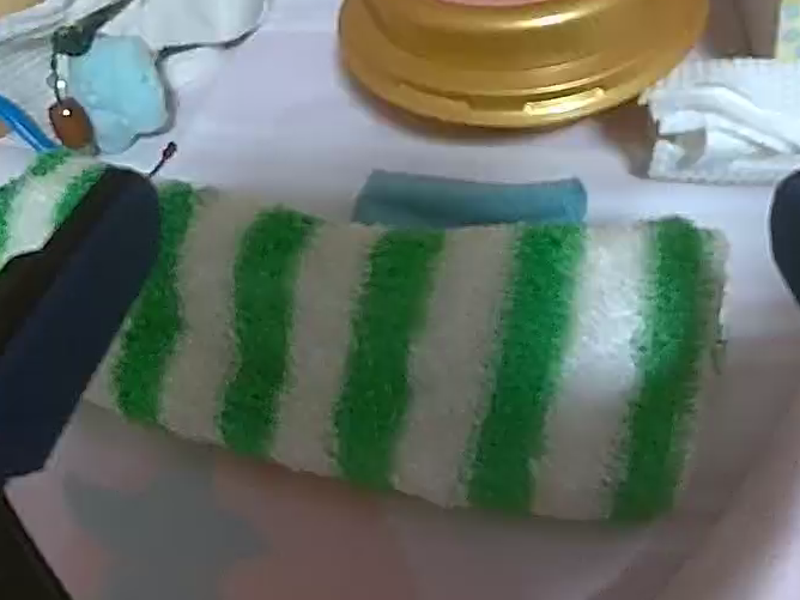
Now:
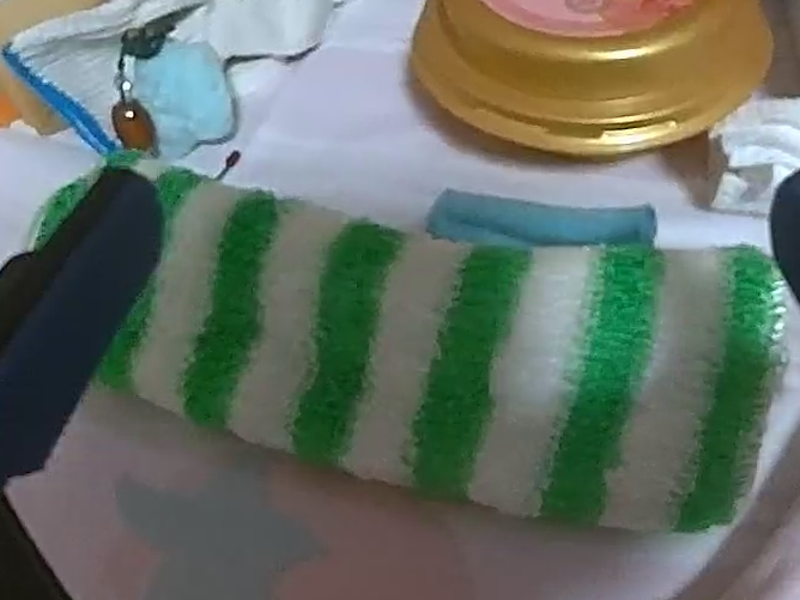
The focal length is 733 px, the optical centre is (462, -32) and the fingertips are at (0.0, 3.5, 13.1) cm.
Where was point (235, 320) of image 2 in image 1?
[159, 313]
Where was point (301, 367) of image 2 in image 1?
[224, 359]
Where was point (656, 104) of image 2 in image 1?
[583, 71]
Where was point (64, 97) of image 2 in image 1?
[3, 100]
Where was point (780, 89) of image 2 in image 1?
[719, 49]
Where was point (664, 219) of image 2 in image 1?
[594, 192]
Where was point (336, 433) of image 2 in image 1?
[262, 425]
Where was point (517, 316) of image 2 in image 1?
[438, 301]
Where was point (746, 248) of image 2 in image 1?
[677, 221]
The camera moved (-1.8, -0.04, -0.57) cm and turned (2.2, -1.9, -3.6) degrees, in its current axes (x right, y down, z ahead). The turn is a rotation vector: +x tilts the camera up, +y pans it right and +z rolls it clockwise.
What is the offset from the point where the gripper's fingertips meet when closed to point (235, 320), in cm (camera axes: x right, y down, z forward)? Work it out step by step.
Same point in image 1: (159, 313)
Lens distortion: too large to triangulate
Depth ≈ 15.4 cm
Right of the camera ≈ -5.4 cm
Down from the camera ≈ 8.4 cm
Offset = (right, down, depth) − fingertips = (-5.4, 8.4, 15.4) − (0.0, 3.5, 13.1) = (-5.4, 4.9, 2.3) cm
Would the fingertips close on that exact spot? no
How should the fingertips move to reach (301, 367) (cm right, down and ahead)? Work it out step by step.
Same point in image 1: (224, 359)
Lens distortion: too large to triangulate
Depth ≈ 14.7 cm
Right of the camera ≈ -3.7 cm
Down from the camera ≈ 9.1 cm
Offset = (right, down, depth) − fingertips = (-3.7, 9.1, 14.7) − (0.0, 3.5, 13.1) = (-3.7, 5.6, 1.6) cm
Would the fingertips close on that exact spot? no
